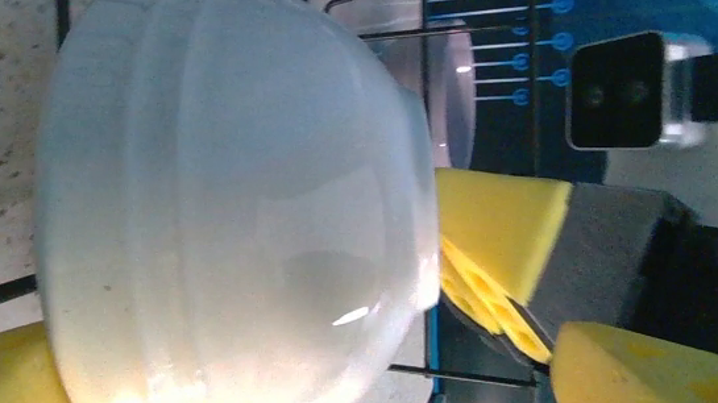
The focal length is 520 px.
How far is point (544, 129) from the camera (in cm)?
54.2
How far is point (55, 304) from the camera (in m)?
0.071
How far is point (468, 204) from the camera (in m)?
0.138
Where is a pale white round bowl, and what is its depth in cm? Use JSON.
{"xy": [237, 233], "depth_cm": 7.7}
